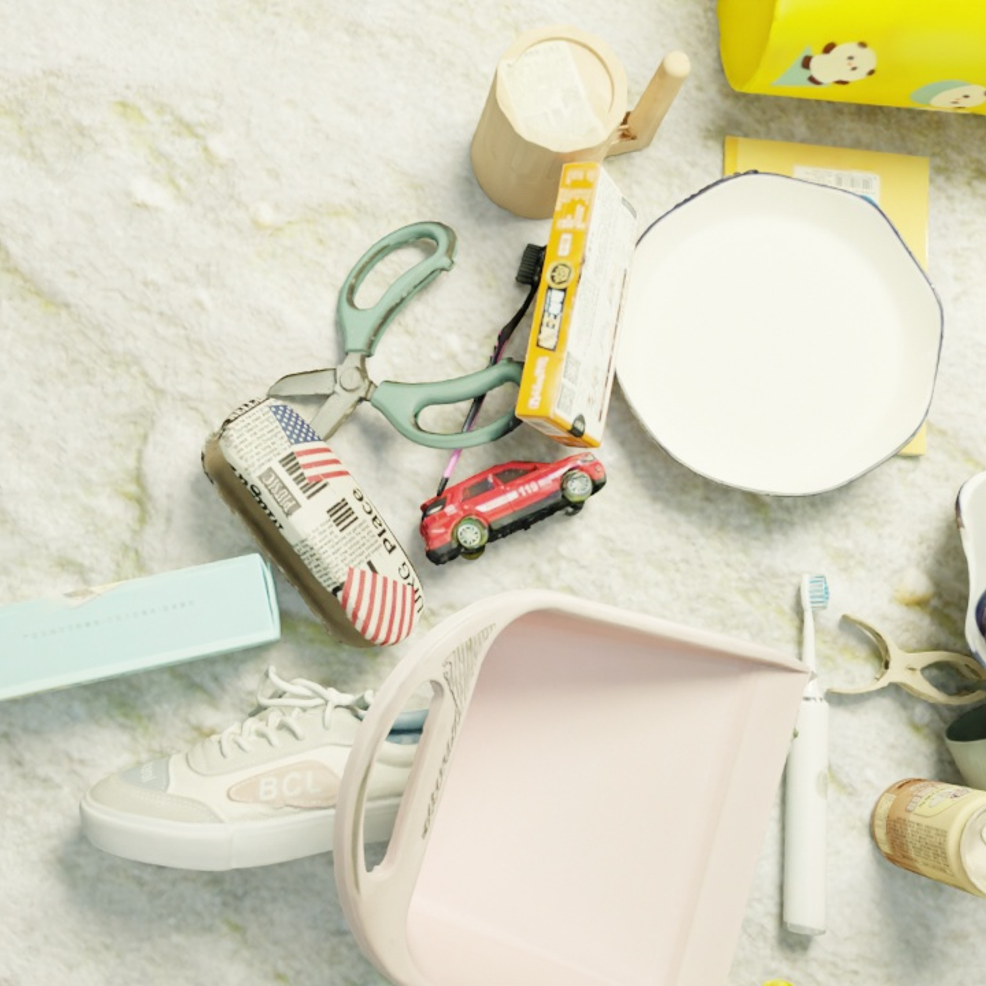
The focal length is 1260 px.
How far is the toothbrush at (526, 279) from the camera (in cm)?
77.4
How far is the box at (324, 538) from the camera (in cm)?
72.0
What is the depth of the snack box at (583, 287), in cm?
74.0
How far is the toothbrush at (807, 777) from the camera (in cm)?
78.5
